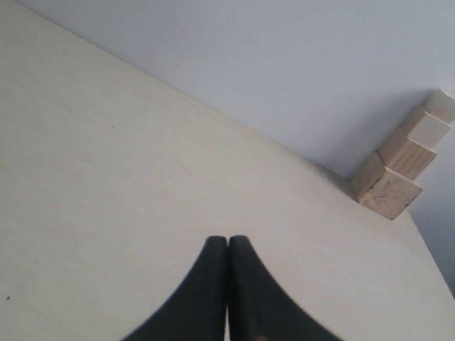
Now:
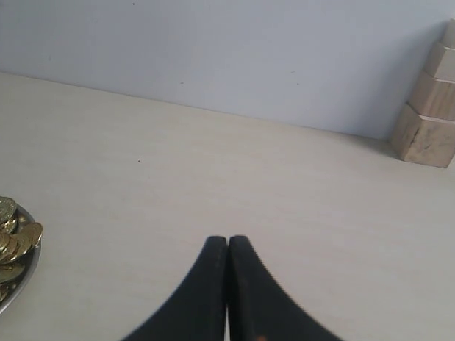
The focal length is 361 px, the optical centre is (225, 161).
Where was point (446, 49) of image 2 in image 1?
[426, 114]
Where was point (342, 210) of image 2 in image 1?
[295, 233]
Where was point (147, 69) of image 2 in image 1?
[146, 40]
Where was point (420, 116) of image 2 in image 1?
[385, 167]
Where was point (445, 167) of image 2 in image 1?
[392, 219]
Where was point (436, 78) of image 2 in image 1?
[409, 137]
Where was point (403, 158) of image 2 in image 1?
[358, 200]
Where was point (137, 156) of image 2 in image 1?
[113, 122]
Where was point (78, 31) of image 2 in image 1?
out of view
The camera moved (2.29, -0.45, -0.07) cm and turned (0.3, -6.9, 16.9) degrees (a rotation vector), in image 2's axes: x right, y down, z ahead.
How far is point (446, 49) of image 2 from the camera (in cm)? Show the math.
Same point in image 1: (426, 114)
Lens distortion: small
Corrected for the turn = (426, 114) rotated by (-0.3, 6.9, -16.9) degrees = (462, 45)
Shift in x = 462 - 446 = 16 px
Pixels from centre = 462 - 225 = 237 px
Depth = (focal length * move right - pixels from centre * move ahead) / shift = (361 * 2.29 - 237 * (-0.07)) / 16 = (826.69 - (-16.59)) / 16 = 843.28 / 16 = 52.7 cm
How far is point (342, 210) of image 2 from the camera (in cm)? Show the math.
Same point in image 1: (295, 233)
Lens distortion: small
Corrected for the turn = (295, 233) rotated by (-0.3, 6.9, -16.9) degrees = (360, 207)
Shift in x = 360 - 342 = 18 px
Pixels from centre = 360 - 225 = 135 px
Depth = (focal length * move right - pixels from centre * move ahead) / shift = (361 * 2.29 - 135 * (-0.07)) / 18 = (826.69 - (-9.45)) / 18 = 836.14 / 18 = 46.5 cm
